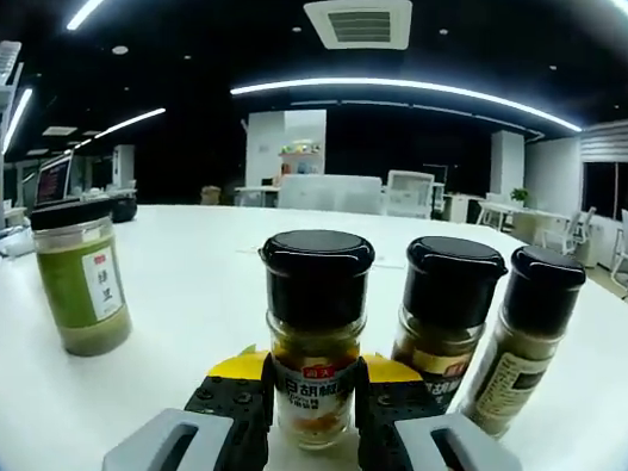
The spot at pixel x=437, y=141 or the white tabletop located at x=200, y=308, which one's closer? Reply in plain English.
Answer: From the camera's viewpoint, the closer of the white tabletop located at x=200, y=308 and the spot at pixel x=437, y=141 is the white tabletop located at x=200, y=308.
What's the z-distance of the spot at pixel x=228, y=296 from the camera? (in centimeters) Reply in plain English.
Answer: The spot at pixel x=228, y=296 has a depth from the camera of 27.3 cm.
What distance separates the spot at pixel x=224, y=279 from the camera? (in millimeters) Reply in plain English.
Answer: In this image, the depth of the spot at pixel x=224, y=279 is roughly 319 mm.
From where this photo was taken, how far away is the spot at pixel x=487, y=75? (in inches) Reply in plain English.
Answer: The spot at pixel x=487, y=75 has a depth from the camera of 88.0 in.
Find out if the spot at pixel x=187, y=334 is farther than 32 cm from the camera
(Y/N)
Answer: N
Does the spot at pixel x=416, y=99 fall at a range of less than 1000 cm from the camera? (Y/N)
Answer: Y
